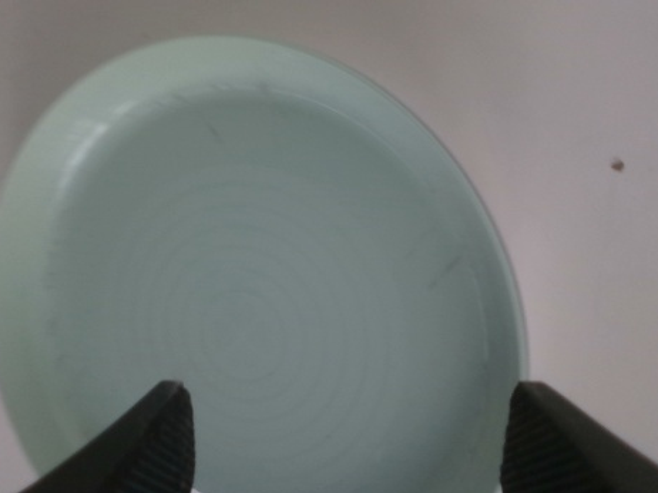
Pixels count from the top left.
Are the gripper fingertips closer than 0.2m to the mint green bowl at (247, 251)? Format: JSON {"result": true}
